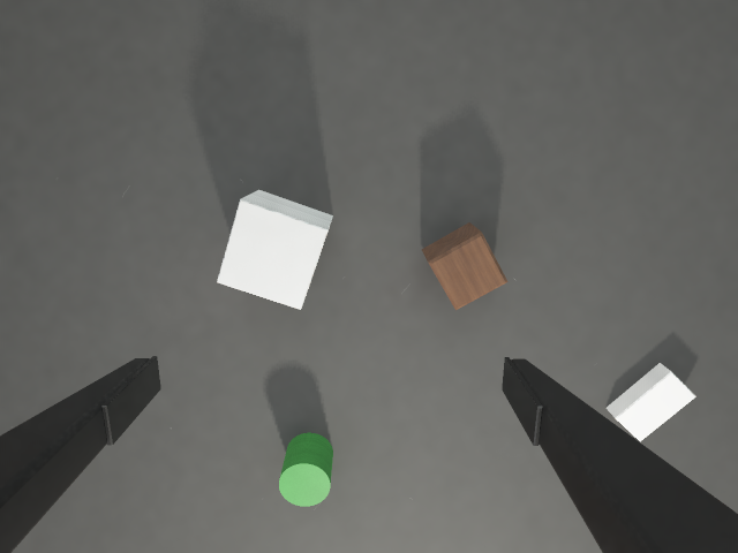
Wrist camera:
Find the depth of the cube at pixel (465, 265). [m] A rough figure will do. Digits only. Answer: 0.23
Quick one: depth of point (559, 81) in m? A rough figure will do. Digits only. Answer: 0.24
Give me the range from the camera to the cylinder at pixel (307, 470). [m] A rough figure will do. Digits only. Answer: 0.27
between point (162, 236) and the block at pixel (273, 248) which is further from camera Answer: point (162, 236)
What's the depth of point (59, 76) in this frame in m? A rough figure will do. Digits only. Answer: 0.23
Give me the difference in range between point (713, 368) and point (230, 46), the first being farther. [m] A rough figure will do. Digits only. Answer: 0.05
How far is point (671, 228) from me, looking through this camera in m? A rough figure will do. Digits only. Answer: 0.26
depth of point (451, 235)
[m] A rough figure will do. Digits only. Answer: 0.25
